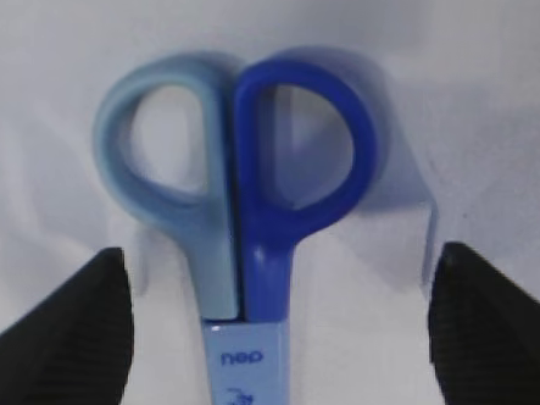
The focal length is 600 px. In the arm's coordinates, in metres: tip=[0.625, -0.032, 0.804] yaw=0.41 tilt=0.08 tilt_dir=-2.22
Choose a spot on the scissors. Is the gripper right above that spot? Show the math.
Scissors: pixel (245, 184)
Where the gripper would land: (277, 262)
Offset right in the image ≈ -0.006 m
Offset up in the image ≈ 0.021 m
Image right, in the arm's axes = (cos(yaw), sin(yaw)) = (cos(0.41), sin(0.41)) = (0.917, 0.399)
Image up, in the arm's axes = (-sin(yaw), cos(yaw)) = (-0.399, 0.917)
Move = offset right × image right + offset up × image up = -0.006 × (0.917, 0.399) + 0.021 × (-0.399, 0.917) = (-0.014, 0.017) m
Target = tip + move = (0.625, -0.032) + (-0.014, 0.017) = (0.611, -0.015) m
Length of the move = √((-0.014)² + 0.017²) = 0.022 m
Lined up (within 0.02 m)? 0.022 ≥ 0.02, so no
